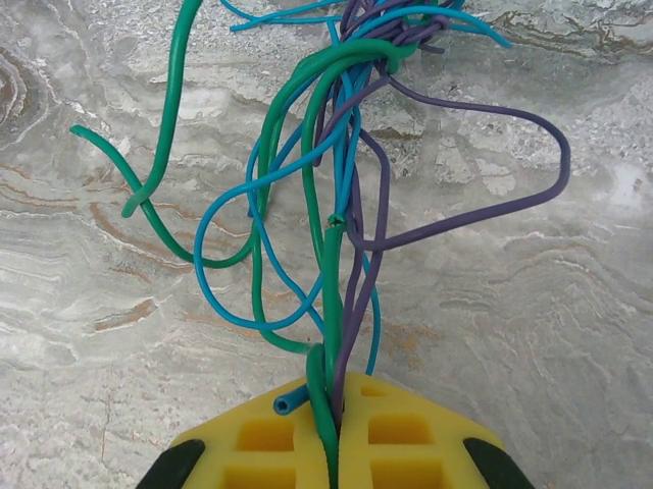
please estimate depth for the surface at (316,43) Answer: 17.2 centimetres
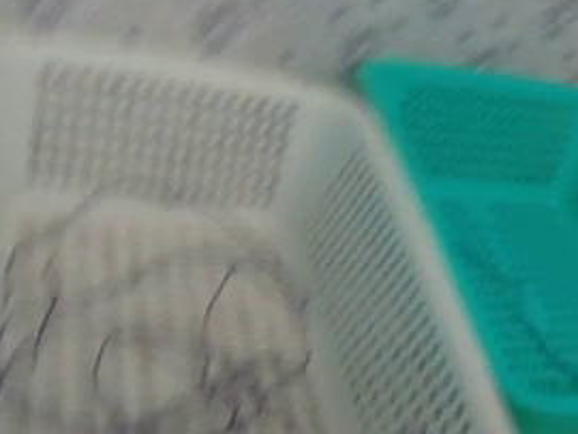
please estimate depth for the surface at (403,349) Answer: 47.1 centimetres
